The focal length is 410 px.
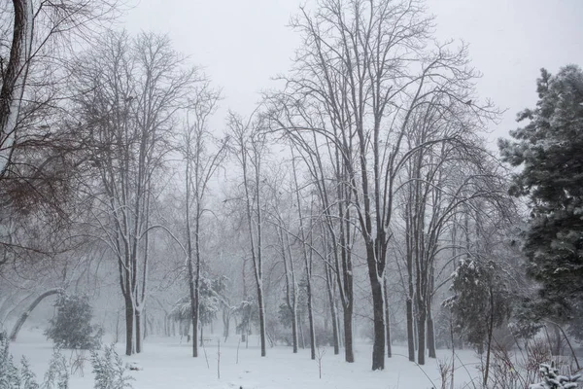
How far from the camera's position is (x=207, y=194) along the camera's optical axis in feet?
64.4

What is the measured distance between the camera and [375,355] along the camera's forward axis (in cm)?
1166

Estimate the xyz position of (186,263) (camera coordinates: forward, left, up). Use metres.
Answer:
(20.69, 5.30, -3.45)

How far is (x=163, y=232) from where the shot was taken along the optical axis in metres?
29.1

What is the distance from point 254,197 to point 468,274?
976 centimetres

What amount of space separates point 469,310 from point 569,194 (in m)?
8.33

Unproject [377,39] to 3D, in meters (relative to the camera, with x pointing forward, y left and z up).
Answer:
(12.05, -2.52, 4.54)

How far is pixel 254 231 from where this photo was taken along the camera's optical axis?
31.4 metres

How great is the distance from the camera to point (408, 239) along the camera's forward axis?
61.8 feet

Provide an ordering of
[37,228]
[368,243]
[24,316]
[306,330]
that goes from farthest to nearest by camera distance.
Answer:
[306,330] → [24,316] → [368,243] → [37,228]

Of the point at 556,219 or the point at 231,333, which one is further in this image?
the point at 231,333

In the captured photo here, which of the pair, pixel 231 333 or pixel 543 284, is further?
pixel 231 333

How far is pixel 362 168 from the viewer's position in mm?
11953

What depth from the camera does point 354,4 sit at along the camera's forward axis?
12062mm

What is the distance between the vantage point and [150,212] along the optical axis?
18.4 meters

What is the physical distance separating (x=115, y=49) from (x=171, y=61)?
2160 millimetres

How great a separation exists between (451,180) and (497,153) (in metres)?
2.23

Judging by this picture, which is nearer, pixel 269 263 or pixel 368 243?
pixel 368 243

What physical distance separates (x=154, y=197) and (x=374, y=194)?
10.2m

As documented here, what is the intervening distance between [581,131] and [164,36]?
14894 millimetres

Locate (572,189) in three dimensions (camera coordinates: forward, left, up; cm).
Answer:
(943, -645, 12)

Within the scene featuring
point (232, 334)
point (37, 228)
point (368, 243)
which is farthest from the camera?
point (232, 334)

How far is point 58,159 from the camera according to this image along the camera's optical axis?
6270mm
